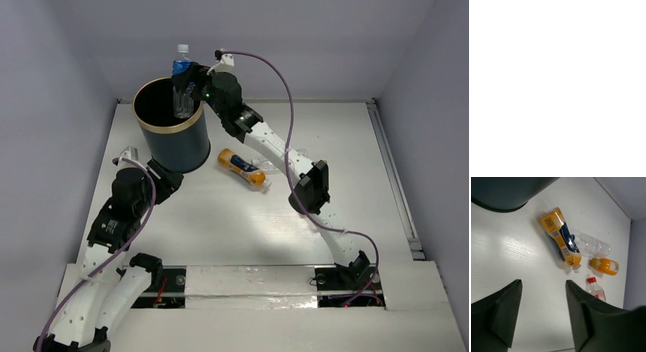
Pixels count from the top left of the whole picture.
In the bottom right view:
From the hand's current position, the orange-labelled bottle @ (560, 239) is to the right.
Only counting the approach direction, the orange-labelled bottle @ (560, 239) is forward of the fingertip plane by 23.4 cm.
